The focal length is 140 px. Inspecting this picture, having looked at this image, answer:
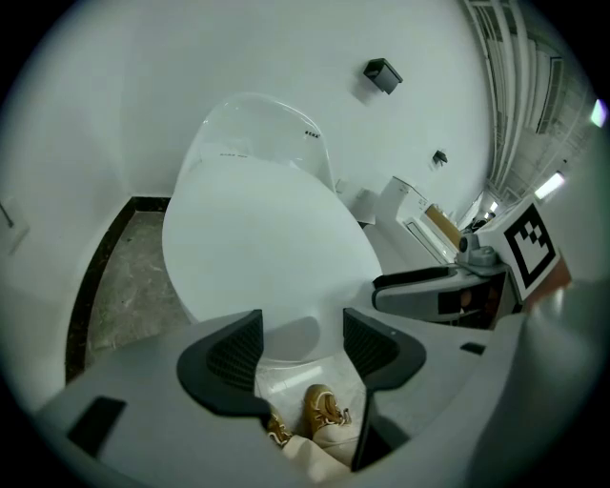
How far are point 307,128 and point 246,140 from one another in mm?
191

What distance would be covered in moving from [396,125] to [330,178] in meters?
0.817

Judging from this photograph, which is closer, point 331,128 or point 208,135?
point 208,135

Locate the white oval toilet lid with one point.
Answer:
[268,238]

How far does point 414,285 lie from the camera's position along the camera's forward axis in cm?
10.1

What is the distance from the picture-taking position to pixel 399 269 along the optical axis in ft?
2.808

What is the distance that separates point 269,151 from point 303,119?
147mm

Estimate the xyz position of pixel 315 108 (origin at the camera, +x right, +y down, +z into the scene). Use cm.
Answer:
(5.1, -64.2, 53.9)

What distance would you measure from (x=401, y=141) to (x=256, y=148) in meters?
1.065

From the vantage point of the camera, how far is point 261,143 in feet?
1.176

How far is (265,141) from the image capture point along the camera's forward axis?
36.0cm

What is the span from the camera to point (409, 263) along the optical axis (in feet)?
2.572

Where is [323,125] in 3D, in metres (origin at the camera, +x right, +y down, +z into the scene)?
(0.098, -0.599, 0.614)

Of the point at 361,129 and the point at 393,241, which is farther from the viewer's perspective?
the point at 393,241

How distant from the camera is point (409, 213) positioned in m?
0.883

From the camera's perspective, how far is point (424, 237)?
670 mm

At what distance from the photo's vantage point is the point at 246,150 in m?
0.348

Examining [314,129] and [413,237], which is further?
[413,237]
